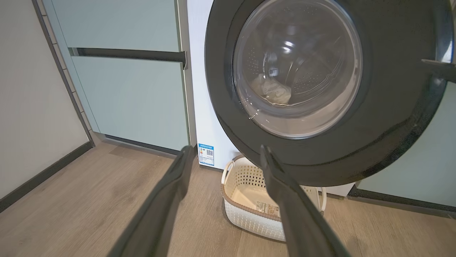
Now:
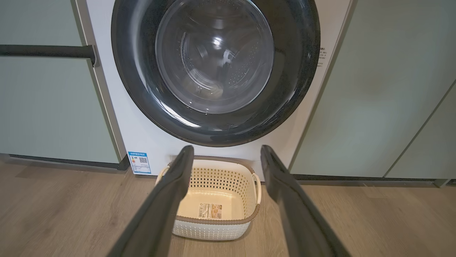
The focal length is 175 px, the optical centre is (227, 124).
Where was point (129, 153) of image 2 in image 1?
[199, 145]
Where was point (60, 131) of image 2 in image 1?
[149, 120]
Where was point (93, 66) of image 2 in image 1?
[183, 69]
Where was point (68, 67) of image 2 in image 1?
[165, 69]
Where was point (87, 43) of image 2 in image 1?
[182, 49]
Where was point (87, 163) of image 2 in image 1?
[164, 149]
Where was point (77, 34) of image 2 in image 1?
[176, 42]
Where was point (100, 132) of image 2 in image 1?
[179, 124]
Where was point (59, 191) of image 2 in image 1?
[141, 169]
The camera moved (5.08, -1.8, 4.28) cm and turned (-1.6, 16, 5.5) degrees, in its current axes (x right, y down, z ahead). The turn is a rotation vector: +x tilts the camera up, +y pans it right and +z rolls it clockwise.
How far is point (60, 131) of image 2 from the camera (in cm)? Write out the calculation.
In image 1: (149, 120)
Lens distortion: too large to triangulate
Estimated depth ≈ 57.2 cm
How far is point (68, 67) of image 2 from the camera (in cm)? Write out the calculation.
In image 1: (165, 69)
Lens distortion: too large to triangulate
Estimated depth ≈ 45.1 cm
